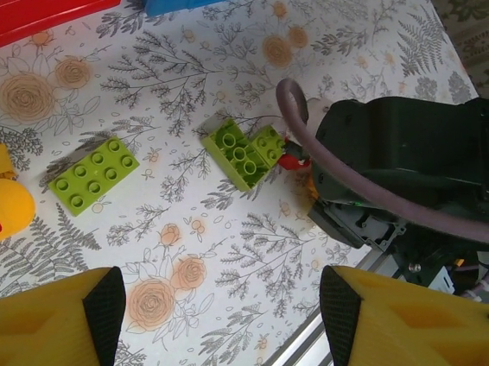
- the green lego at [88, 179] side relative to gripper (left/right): left
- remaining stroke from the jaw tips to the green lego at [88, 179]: 6 in
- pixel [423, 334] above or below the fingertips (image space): below
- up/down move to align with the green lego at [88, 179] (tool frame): down 2 in
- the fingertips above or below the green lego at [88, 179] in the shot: below
